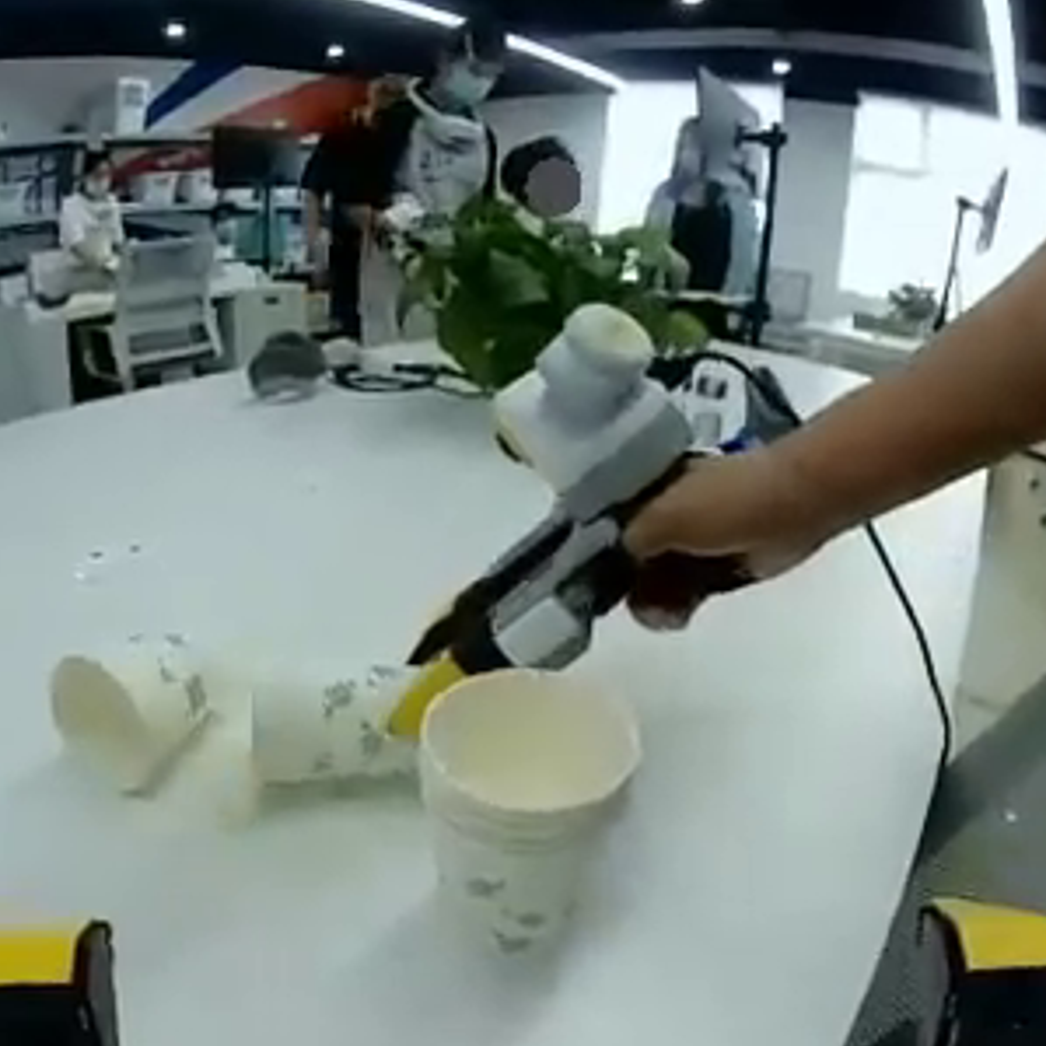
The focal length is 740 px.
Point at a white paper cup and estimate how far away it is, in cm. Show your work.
Position in the image: (533, 753)
Edges: (455, 909), (562, 677)
Span in pixels = sqrt((562 - 455)^2 + (909 - 677)^2) = 255 px
Physical span: about 9.4 cm
Depth = focal length * physical span / span in pixels = 740 * 9.4 / 255 = 27.3 cm
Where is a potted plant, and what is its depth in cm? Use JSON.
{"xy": [502, 274], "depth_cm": 79.6}
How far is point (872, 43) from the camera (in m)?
3.682
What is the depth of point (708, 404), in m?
0.938
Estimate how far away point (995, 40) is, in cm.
249.3
